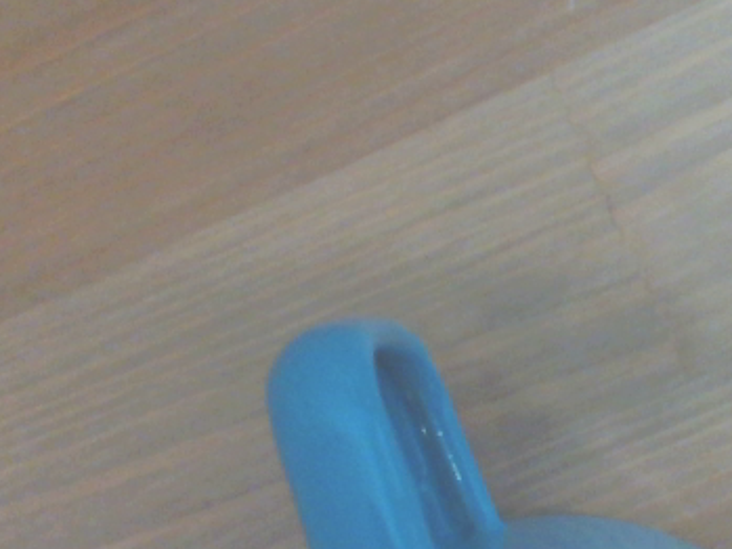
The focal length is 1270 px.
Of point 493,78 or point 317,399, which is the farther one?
point 493,78

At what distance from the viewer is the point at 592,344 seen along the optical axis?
0.18 meters

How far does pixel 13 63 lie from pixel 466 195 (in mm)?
72

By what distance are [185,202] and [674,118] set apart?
7.3cm

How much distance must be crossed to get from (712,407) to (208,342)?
0.07m

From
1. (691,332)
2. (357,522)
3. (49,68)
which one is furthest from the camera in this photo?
(49,68)

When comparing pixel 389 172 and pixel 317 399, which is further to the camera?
pixel 389 172

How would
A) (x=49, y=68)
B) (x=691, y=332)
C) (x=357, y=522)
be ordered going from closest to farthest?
1. (x=357, y=522)
2. (x=691, y=332)
3. (x=49, y=68)

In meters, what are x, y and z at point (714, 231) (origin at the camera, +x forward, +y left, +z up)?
(0.175, -0.049, 0.006)

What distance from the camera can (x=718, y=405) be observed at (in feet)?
0.57

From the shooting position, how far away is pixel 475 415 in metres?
0.18

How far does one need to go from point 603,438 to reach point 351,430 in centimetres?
6.3

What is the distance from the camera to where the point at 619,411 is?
17.7 centimetres

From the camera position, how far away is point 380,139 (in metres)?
0.18

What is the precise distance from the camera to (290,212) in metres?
0.19

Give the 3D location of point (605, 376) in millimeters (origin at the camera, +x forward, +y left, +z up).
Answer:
(178, -34, -14)

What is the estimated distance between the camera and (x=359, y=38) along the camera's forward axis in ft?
0.61

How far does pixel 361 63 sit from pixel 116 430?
66 millimetres

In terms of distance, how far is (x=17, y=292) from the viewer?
0.20 m

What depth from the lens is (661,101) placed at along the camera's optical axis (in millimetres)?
177

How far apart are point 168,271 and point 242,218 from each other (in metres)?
0.01

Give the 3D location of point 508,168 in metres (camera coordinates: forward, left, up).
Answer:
(0.181, -0.020, 0.015)

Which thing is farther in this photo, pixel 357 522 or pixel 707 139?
pixel 707 139
